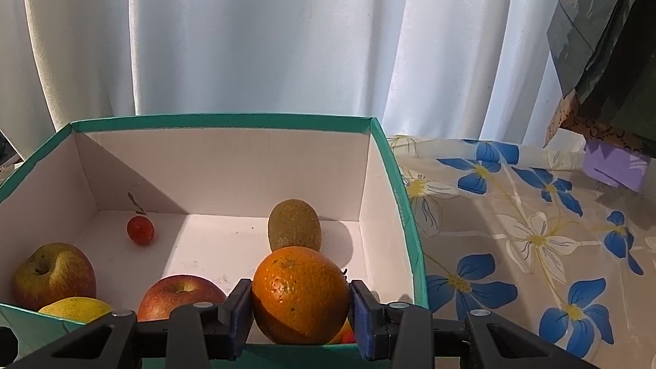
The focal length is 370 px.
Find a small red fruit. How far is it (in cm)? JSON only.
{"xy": [139, 227], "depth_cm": 31.5}
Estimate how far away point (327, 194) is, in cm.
33.5
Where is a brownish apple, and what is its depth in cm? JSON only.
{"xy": [58, 272], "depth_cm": 21.7}
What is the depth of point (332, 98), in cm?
48.9
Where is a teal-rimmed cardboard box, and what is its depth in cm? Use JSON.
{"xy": [208, 178], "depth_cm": 33.1}
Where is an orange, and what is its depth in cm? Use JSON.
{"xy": [299, 290], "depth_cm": 11.9}
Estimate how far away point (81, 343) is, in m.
0.07
